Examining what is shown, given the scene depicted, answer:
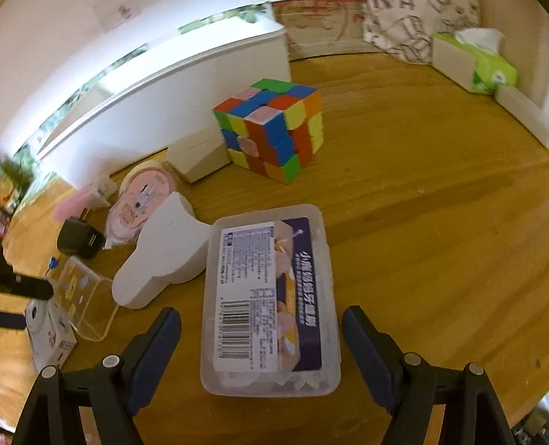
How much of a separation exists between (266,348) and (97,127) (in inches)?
10.10

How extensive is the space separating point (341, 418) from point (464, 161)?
0.701 feet

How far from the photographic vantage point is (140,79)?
34.6 centimetres

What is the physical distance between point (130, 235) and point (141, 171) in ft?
0.173

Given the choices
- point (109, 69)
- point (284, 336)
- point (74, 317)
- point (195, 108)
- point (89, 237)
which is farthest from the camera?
point (109, 69)

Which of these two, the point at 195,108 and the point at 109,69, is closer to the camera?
the point at 195,108

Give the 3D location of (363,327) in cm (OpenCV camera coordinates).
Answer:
(3.7, 4.2, 8.9)

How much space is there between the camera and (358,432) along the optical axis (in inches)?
3.28

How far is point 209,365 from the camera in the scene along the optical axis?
3.41 inches

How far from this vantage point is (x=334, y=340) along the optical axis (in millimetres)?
85

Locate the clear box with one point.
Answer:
(270,304)

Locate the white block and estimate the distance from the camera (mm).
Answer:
[164, 261], 139 mm

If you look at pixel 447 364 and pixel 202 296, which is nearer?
pixel 447 364

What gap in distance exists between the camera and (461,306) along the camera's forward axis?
10.7 centimetres

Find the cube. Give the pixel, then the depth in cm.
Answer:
[270,134], 14.3 cm

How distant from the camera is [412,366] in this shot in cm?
6.4

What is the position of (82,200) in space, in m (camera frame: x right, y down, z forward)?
(-0.205, -0.029, 0.204)

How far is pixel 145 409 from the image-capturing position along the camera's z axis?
0.341 feet

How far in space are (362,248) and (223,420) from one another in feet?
0.420

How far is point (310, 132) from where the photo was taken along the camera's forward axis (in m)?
0.168
